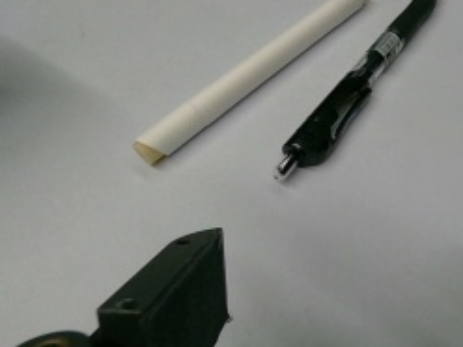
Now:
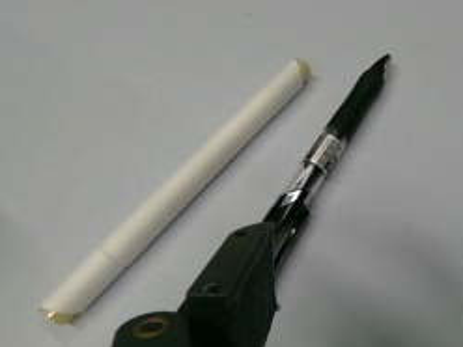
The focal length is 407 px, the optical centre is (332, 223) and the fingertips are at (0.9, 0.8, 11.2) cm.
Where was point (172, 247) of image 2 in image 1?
[247, 116]
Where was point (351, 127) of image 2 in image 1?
[408, 33]
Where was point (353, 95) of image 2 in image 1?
[411, 6]
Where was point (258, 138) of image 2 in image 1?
[322, 42]
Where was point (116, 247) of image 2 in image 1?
[202, 103]
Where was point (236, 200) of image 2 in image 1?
[304, 85]
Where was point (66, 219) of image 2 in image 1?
[150, 93]
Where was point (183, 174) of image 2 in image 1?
[260, 56]
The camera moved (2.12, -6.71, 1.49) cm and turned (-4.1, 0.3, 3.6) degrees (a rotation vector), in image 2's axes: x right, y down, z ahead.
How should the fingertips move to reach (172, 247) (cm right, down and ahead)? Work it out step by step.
Match in image 1: (247, 116)
Lens distortion: small
Without the rotation = (247, 116) rotated by (4.1, -0.3, -3.6) degrees = (235, 90)
Parallax in y = 90 − 247 = -157 px
Pixels from centre = 90 − 223 = -133 px
Depth = (focal length × move down − pixels from centre × move ahead) ÷ parallax = (407 × (-6.71) − (-133) × 1.49) ÷ (-157) = (-2730.97 − (-198.17)) ÷ (-157) = -2532.8 ÷ (-157) = 16.1 cm
Right of the camera = (x − centre x) × depth ÷ focal length = (172 − 332) × 16.1 ÷ 407 = -6.3 cm
Down from the camera = (y − centre y) × depth ÷ focal length = (247 − 223) × 16.1 ÷ 407 = 0.9 cm
From the fingertips = (right, down, depth) − fingertips = (-6.3, 0.9, 16.1) − (0.9, 0.8, 11.2) = (-7.2, 0.1, 4.9) cm
Would the fingertips close on that exact spot? no
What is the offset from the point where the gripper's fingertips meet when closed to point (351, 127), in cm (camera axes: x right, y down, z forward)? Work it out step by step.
Match in image 1: (408, 33)
Lens distortion: small
Without the rotation = (408, 33) rotated by (4.1, -0.3, -3.6) degrees = (395, -8)
Parallax in y = -8 − 127 = -135 px
Pixels from centre = -8 − 223 = -231 px
Depth = (focal length × move down − pixels from centre × move ahead) ÷ parallax = (407 × (-6.71) − (-231) × 1.49) ÷ (-135) = (-2730.97 − (-344.19)) ÷ (-135) = -2386.78 ÷ (-135) = 17.7 cm
Right of the camera = (x − centre x) × depth ÷ focal length = (351 − 332) × 17.7 ÷ 407 = 0.8 cm
Down from the camera = (y − centre y) × depth ÷ focal length = (127 − 223) × 17.7 ÷ 407 = -4.2 cm
From the fingertips = (right, down, depth) − fingertips = (0.8, -4.2, 17.7) − (0.9, 0.8, 11.2) = (-0.1, -5.0, 6.5) cm
Would the fingertips close on that exact spot? no
